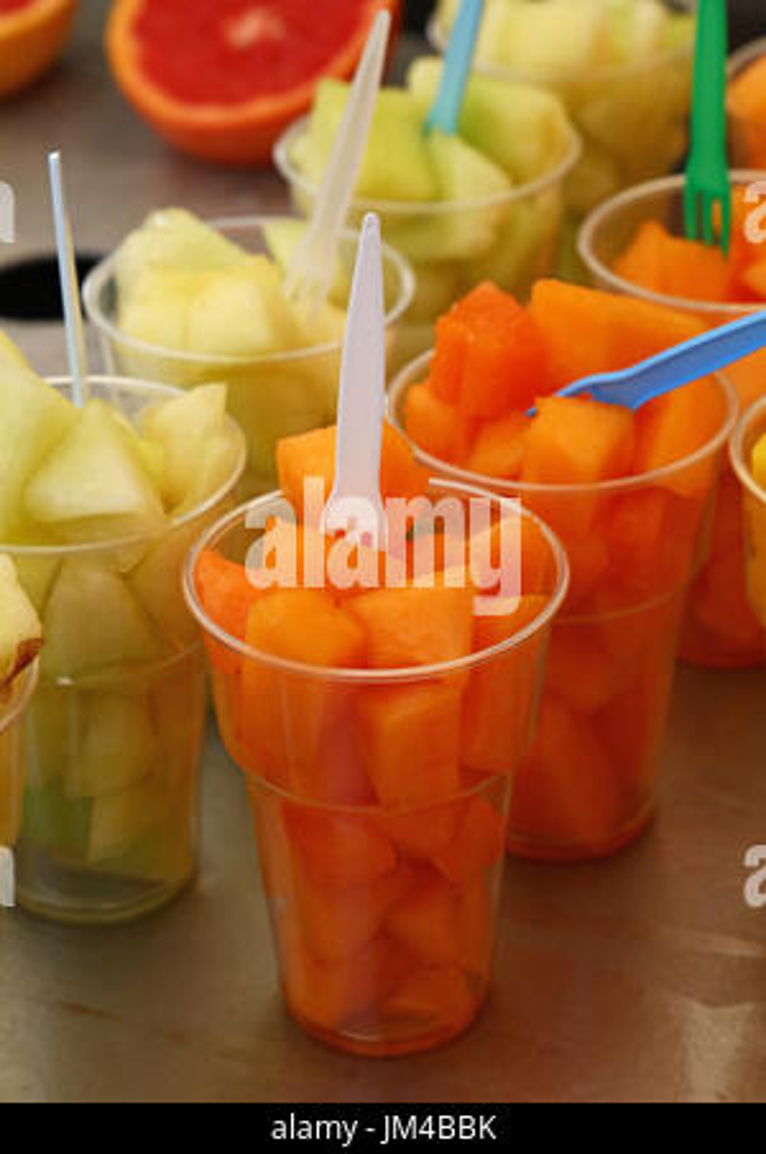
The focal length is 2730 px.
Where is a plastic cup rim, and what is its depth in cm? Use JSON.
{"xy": [379, 672], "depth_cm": 59.8}
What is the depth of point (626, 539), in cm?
67.9
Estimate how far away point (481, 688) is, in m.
0.612
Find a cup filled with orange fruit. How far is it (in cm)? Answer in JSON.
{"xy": [376, 741], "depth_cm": 60.5}
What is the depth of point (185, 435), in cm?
69.1
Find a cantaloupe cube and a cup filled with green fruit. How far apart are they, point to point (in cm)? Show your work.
Cantaloupe cube: at (488, 356), depth ~ 67.4 cm
Cup filled with green fruit: at (233, 322), depth ~ 73.1 cm
Offset across the image ~ 6.8 cm
Depth offset = 73.1 - 67.4 = 5.7 cm
Straight-line distance = sqrt(offset across the image**2 + depth offset**2) = sqrt(6.8**2 + 5.7**2) = 8.9 cm
